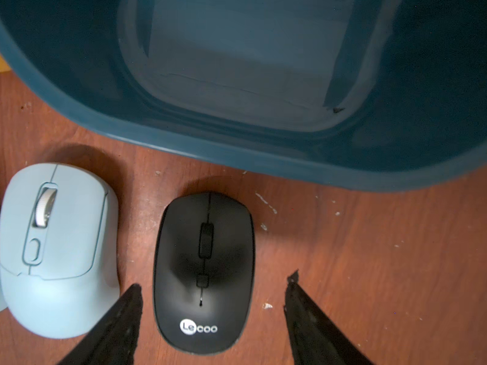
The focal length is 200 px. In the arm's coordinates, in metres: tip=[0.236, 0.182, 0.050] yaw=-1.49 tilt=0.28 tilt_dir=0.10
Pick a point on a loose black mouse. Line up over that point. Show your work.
Loose black mouse: pixel (205, 239)
Where the gripper would land: (220, 276)
Error right in the picture ≈ -0.009 m
Error up in the picture ≈ 0.018 m
Picture right, in the arm's axes = (cos(yaw), sin(yaw)) = (cos(-1.49), sin(-1.49)) = (0.081, -0.997)
Picture up, in the arm's axes = (-sin(yaw), cos(yaw)) = (0.997, 0.081)
Move = error right * picture right + error up * picture up = -0.009 * (0.081, -0.997) + 0.018 * (0.997, 0.081) = (0.017, 0.010) m
Target = tip + move = (0.236, 0.182) + (0.017, 0.010) = (0.253, 0.192) m
Length of the move = sqrt(0.017^2 + 0.010^2) = 0.01972 m
Already lined up (within 0.02 m)? 0.01972 < 0.02, so yes
